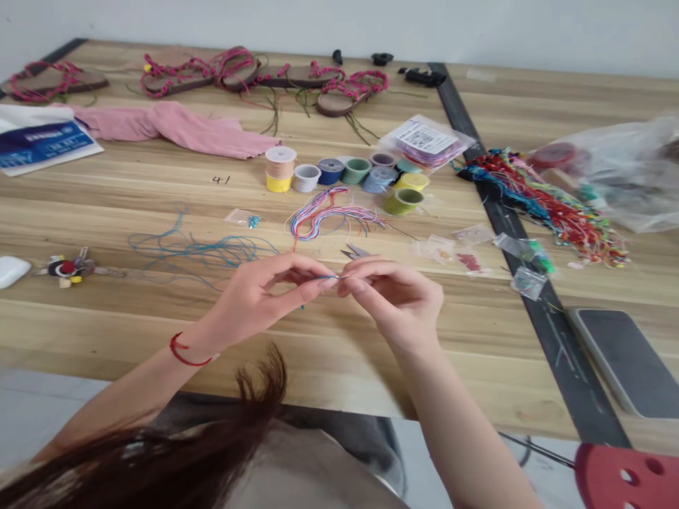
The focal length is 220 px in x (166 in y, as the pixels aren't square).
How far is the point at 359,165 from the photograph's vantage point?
1.445 ft

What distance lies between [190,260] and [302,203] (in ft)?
0.769

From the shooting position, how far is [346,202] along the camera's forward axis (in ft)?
1.397

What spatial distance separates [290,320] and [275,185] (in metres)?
0.301

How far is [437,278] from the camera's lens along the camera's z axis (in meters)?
0.391

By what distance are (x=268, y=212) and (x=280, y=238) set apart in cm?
7.0

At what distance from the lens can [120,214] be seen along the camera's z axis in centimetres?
28.8

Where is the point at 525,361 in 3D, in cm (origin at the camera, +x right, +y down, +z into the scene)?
(22.3, 17.9, 36.4)

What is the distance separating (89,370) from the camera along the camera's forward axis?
19.9 centimetres

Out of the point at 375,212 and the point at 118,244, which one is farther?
the point at 375,212

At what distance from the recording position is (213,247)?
308 mm

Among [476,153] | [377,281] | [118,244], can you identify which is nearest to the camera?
[377,281]

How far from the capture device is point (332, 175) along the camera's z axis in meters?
0.418

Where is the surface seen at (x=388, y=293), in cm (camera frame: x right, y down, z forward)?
(4.3, 5.0, 23.6)

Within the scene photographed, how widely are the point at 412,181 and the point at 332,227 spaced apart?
17.9cm

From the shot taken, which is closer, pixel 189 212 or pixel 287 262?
pixel 287 262

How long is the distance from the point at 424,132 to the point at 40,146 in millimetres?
652

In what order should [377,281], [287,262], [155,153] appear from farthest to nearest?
1. [155,153]
2. [377,281]
3. [287,262]

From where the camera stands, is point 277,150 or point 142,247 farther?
point 277,150

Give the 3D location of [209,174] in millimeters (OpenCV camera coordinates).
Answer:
(-249, -210, 379)

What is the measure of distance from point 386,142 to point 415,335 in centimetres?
36.4

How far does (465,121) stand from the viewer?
65.5 cm

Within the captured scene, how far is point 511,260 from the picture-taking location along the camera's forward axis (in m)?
0.452
